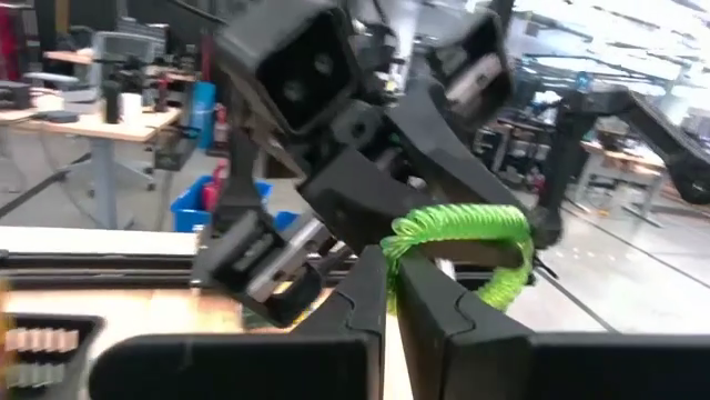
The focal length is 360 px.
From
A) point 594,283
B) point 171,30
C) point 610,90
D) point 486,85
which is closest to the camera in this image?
point 486,85

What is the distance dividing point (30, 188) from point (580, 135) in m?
3.126

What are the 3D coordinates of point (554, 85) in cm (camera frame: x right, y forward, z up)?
(250.2, 454.4, 150.8)

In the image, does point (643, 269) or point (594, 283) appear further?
point (643, 269)

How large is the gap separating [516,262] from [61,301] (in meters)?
0.614

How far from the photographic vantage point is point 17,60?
3.046m

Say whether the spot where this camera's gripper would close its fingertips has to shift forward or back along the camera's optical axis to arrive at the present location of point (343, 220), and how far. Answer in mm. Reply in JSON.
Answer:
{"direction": "forward", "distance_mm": 44}

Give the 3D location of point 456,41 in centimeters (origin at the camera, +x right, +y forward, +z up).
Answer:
(5.1, 18.5, 8.4)

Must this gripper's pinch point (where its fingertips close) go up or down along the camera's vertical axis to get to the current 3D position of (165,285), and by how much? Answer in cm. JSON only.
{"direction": "down", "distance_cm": 11.0}

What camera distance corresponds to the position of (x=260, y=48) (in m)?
0.141

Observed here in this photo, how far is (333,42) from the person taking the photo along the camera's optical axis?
156 millimetres

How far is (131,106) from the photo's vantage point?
1793 mm

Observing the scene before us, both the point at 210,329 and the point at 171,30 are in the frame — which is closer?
the point at 210,329

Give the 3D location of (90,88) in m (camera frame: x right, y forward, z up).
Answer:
(-1.346, 1.787, 0.578)

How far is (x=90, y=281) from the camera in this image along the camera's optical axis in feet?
1.752

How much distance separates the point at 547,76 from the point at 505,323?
533.7cm

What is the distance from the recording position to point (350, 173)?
147mm

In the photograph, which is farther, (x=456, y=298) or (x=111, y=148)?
(x=111, y=148)

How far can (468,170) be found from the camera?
12.7 centimetres

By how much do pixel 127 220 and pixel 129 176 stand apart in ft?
2.729

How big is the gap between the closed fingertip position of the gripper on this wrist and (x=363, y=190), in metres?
0.042

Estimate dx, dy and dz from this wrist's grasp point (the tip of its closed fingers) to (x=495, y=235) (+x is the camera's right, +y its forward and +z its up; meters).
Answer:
(0.032, 0.002, 0.009)

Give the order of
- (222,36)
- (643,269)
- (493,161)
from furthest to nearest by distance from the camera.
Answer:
(493,161)
(643,269)
(222,36)

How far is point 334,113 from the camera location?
168 millimetres

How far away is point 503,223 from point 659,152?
640 mm

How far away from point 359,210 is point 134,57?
274.0cm

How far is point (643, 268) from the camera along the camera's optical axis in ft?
10.767
